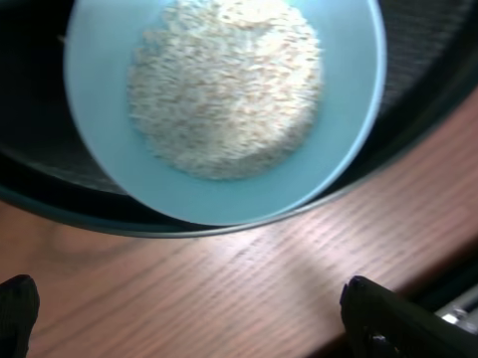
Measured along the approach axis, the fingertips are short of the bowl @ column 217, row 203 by 0.058 meters.
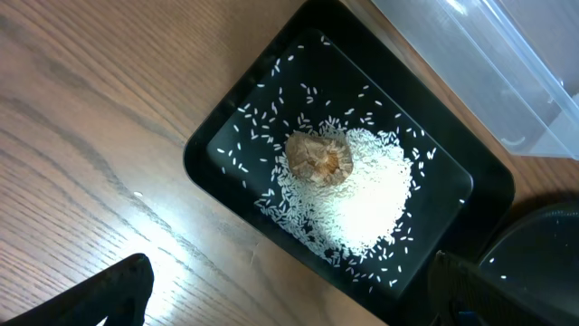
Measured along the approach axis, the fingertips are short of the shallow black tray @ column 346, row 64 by 0.223 meters.
